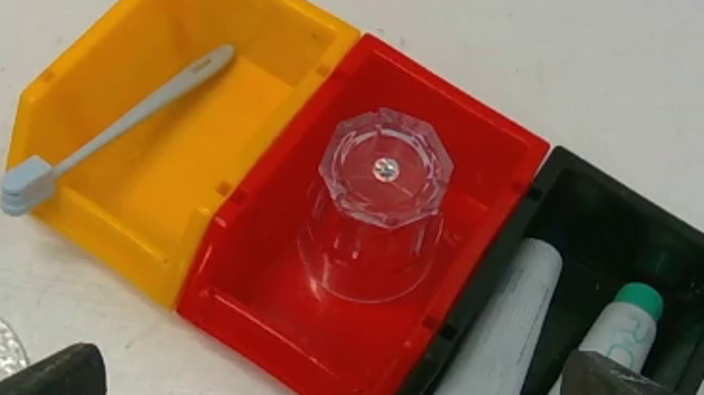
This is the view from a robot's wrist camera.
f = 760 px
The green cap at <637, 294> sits 32.5 cm from the gripper's fingertips.
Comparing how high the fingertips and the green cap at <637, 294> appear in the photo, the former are lower.
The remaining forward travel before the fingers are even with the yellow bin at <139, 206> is 24.0 cm.
